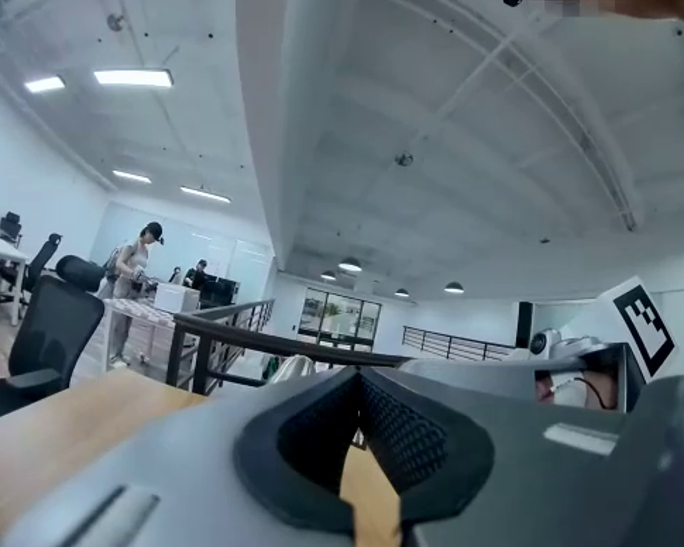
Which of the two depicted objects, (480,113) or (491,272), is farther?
(491,272)

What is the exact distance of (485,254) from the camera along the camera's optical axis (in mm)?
5142

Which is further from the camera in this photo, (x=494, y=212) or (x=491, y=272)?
(x=491, y=272)

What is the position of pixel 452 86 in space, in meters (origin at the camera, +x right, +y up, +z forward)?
(1.115, 1.952, 1.594)

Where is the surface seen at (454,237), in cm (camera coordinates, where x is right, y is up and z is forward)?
(284.5, 90.3, 490.7)

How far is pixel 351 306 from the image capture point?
23.271 feet

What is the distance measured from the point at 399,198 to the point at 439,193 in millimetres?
789

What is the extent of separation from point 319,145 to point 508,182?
307.7cm

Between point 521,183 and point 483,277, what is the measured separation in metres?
3.11

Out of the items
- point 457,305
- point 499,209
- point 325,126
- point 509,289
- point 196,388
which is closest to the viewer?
point 196,388

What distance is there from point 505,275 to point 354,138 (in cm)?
479.7

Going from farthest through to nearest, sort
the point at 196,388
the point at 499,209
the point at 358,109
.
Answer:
the point at 499,209 > the point at 358,109 > the point at 196,388

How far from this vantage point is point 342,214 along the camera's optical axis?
5191 millimetres

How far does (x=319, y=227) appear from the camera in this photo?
6161 millimetres

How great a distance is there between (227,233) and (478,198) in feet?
18.03

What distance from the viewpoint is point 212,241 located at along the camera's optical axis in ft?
15.36

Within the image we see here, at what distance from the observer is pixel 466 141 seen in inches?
88.14

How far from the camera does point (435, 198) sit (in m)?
3.65

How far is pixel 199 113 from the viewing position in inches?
101.50

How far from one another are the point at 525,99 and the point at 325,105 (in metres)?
2.33

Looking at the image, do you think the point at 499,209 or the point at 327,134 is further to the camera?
the point at 499,209

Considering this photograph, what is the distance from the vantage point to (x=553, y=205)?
264.2 cm

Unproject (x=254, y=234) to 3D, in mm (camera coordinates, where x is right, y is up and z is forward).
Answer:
(-2201, 960, 5135)
